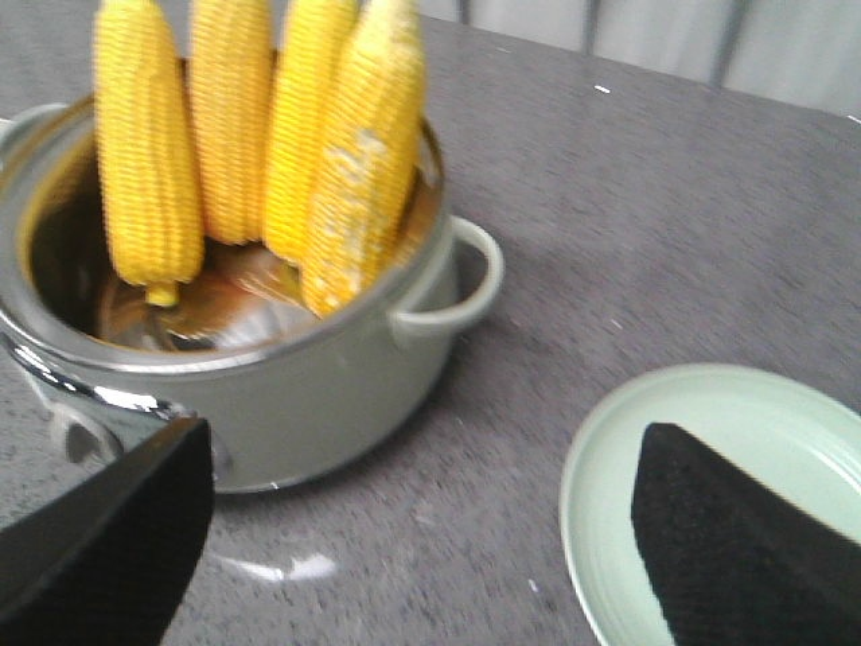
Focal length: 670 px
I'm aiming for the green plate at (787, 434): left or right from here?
right
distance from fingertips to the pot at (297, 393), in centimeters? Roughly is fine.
19 cm
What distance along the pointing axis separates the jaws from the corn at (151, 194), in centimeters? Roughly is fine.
26 cm
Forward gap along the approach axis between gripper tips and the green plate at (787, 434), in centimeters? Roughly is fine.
22 cm
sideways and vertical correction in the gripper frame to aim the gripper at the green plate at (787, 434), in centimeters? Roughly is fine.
right: 20 cm; down: 13 cm
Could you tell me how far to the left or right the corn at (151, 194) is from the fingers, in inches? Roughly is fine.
left: 6 in
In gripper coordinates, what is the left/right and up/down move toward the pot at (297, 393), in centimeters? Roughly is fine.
left: 6 cm; down: 7 cm
